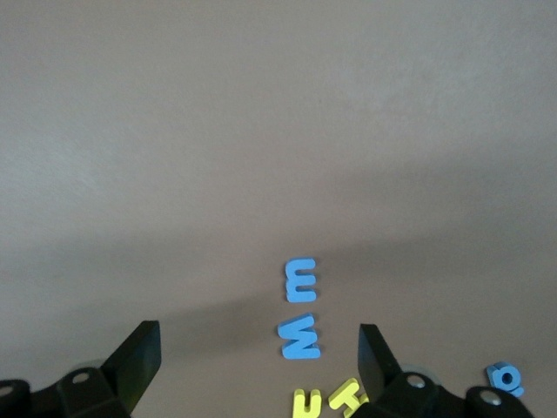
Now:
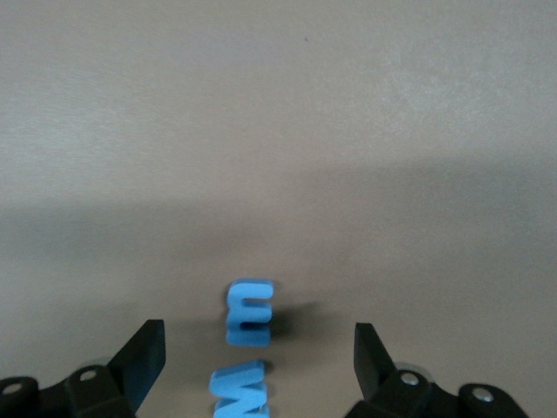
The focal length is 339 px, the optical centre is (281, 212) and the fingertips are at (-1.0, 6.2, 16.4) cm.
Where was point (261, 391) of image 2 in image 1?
[313, 332]
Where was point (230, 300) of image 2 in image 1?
[287, 272]
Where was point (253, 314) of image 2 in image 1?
[303, 281]
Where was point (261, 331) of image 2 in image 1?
[310, 291]
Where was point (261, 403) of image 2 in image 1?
[313, 341]
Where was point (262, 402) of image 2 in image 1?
[314, 341]
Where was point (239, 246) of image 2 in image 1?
[290, 236]
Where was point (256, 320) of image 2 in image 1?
[306, 284]
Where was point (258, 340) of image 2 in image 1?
[309, 296]
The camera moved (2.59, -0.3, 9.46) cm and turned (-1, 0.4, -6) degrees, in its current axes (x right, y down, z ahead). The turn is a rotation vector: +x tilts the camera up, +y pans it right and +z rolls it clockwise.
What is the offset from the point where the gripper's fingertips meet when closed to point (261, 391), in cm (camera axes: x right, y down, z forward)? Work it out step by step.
Same point in image 1: (313, 332)
Lens distortion: small
Corrected for the turn = (313, 332) rotated by (1, -0.4, 6) degrees = (298, 328)
Disparity in y = 328 − 391 = -63 px
Pixels from centre = 328 − 212 = 116 px
Depth = (focal length × move down − pixels from centre × move ahead) ÷ disparity = (339 × (-0.3) − 116 × 9.46) ÷ (-63) = (-101.7 − 1097.36) ÷ (-63) = -1199.06 ÷ (-63) = 19.0 cm
Right of the camera = (x − centre x) × depth ÷ focal length = (261 − 281) × 19.0 ÷ 339 = -1.1 cm
Down from the camera = (y − centre y) × depth ÷ focal length = (391 − 212) × 19.0 ÷ 339 = 10.0 cm
From the fingertips = (right, down, depth) − fingertips = (-1.1, 10.0, 19.0) − (-1.0, 6.2, 16.4) = (-0.1, 3.8, 2.6) cm
Would the fingertips close on that exact spot? no
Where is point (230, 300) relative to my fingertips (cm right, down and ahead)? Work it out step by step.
Same point in image 1: (287, 272)
Lens distortion: small
Corrected for the turn = (287, 272) rotated by (1, -0.4, 6) degrees = (279, 266)
Disparity in x = 279 − 230 = 49 px
Pixels from centre = 279 − 281 = -2 px
Depth = (focal length × move right − pixels from centre × move ahead) ÷ disparity = (339 × 2.59 − (-2) × 9.46) ÷ 49 = (878.01 − (-18.92)) ÷ 49 = 896.93 ÷ 49 = 18.3 cm
Right of the camera = (x − centre x) × depth ÷ focal length = (230 − 281) × 18.3 ÷ 339 = -2.8 cm
Down from the camera = (y − centre y) × depth ÷ focal length = (300 − 212) × 18.3 ÷ 339 = 4.8 cm
From the fingertips = (right, down, depth) − fingertips = (-2.8, 4.8, 18.3) − (-1.0, 6.2, 16.4) = (-1.8, -1.4, 1.9) cm
Would the fingertips close on that exact spot? no
